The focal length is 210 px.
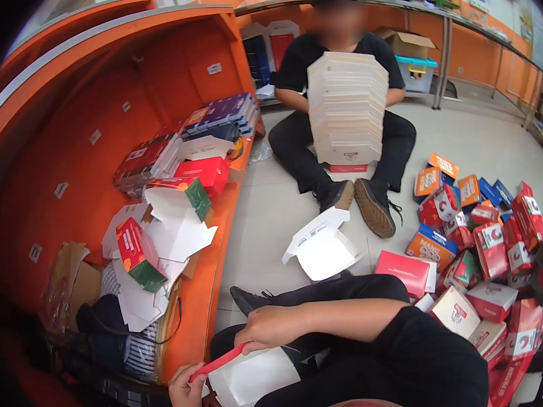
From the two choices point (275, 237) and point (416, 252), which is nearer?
point (416, 252)

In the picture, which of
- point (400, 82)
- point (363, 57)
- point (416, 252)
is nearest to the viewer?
point (363, 57)

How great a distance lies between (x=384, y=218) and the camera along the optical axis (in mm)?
661

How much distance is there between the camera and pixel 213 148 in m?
0.784

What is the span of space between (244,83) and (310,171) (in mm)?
621

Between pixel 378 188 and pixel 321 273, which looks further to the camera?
pixel 378 188

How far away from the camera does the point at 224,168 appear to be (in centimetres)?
63.5

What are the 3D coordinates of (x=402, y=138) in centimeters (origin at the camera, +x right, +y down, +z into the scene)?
(57.2, -29.8, 76.2)

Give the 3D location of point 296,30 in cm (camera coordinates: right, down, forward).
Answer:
(16.6, -145.0, 129.1)

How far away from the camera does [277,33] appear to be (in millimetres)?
1357

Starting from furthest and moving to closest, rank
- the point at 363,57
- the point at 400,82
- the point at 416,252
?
the point at 400,82
the point at 416,252
the point at 363,57

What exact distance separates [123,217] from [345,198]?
97.3cm

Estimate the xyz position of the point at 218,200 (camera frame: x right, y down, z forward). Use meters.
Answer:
(-0.194, -0.012, 0.757)

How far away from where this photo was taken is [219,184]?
0.612 meters

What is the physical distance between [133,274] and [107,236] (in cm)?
58.4

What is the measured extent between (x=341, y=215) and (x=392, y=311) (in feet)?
1.443

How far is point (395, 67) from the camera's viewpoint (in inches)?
25.96

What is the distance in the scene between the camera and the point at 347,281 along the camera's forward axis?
0.468 m

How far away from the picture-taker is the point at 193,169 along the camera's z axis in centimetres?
61.7

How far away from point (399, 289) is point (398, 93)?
2.706 feet

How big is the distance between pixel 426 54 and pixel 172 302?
1910 millimetres

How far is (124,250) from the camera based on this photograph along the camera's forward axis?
1.294 feet

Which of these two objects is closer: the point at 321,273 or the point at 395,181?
the point at 321,273
